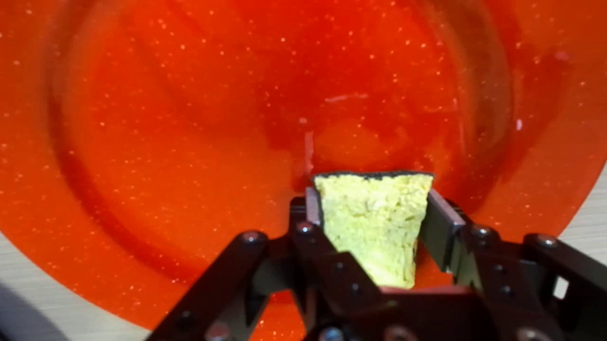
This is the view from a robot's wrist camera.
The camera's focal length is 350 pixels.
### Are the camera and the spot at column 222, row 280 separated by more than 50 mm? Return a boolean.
True

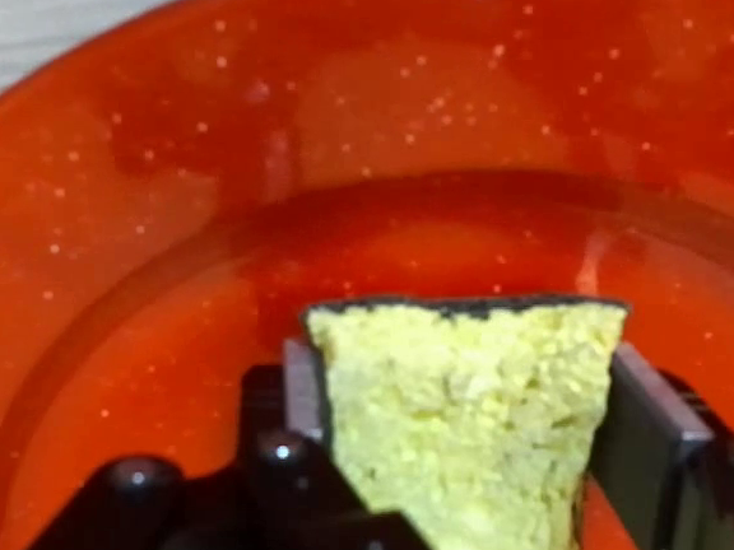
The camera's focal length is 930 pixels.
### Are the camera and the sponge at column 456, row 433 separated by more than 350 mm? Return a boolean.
False

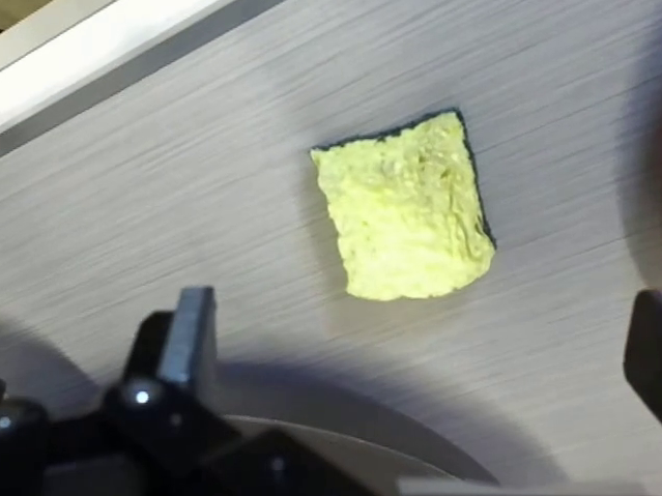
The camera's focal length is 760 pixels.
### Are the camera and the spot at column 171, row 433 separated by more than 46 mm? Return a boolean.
True

